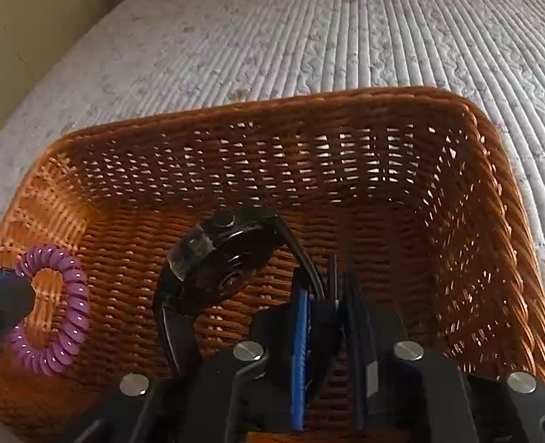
* **farther object (the spot at pixel [483, 151] | the spot at pixel [516, 388]):** spot at pixel [483, 151]
* **front-most of the spot at pixel [235, 185], the spot at pixel [412, 185]:** spot at pixel [412, 185]
* **greater camera distance (the spot at pixel [163, 243], the spot at pixel [390, 408]):** spot at pixel [163, 243]
* **measured depth of the spot at pixel [114, 208] (inches):** 10
* **Euclidean the spot at pixel [412, 185]–the spot at pixel [516, 388] (inches):** 6
* **the spot at pixel [483, 151] / the spot at pixel [235, 185] distance (inches):** 5
